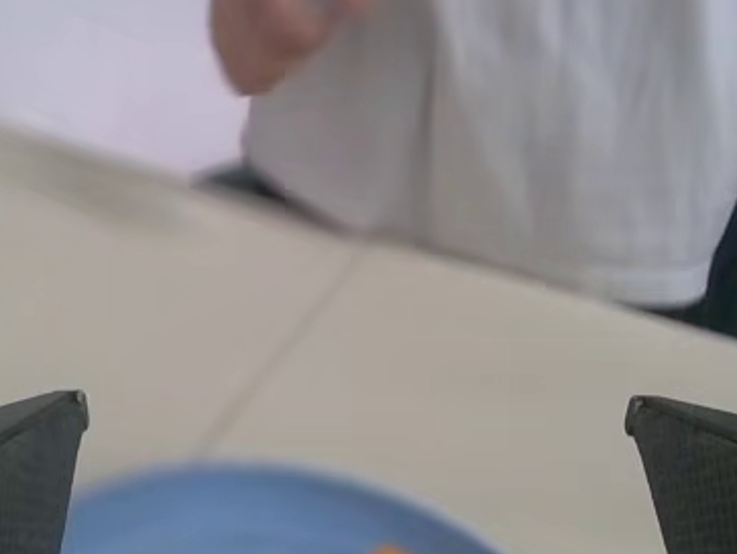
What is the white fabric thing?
It's a shirt worn by a person standing at the table.
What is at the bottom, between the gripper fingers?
It's the edge of a round blue object, likely a plate or bowl.
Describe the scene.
A blurry view looks across a pale tabletop with a thin seam running over it. A person in a white top stands at the far edge, with part of a hand visible. A round blue object with something orange on it is partly in view in the foreground, between two dark gripper fingers.
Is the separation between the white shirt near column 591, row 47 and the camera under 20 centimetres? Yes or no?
no
